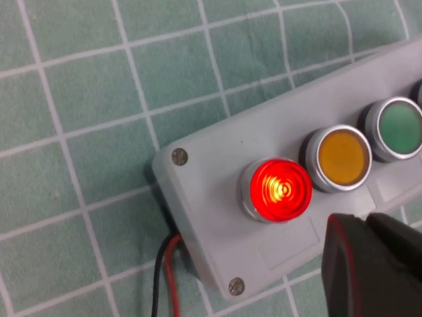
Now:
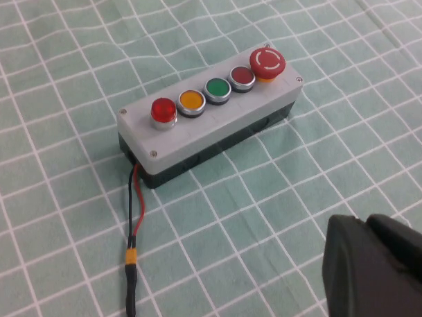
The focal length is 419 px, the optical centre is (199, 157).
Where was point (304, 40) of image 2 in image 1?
out of view
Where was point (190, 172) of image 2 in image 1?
hidden
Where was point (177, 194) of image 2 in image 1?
hidden
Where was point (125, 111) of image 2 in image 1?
[183, 155]
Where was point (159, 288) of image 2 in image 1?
out of view
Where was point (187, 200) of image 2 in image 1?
[258, 307]
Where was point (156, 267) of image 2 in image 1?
out of view
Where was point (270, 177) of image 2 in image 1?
hidden
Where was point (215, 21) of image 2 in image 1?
out of view
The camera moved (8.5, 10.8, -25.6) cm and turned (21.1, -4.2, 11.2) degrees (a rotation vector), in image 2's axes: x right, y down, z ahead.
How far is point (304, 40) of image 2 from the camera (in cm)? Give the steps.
Same point in image 1: out of view, so can't triangulate
Depth by eye ≈ 58.0 cm
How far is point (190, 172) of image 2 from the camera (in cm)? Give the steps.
Same point in image 1: hidden, so can't triangulate
Depth by eye ≈ 46.3 cm
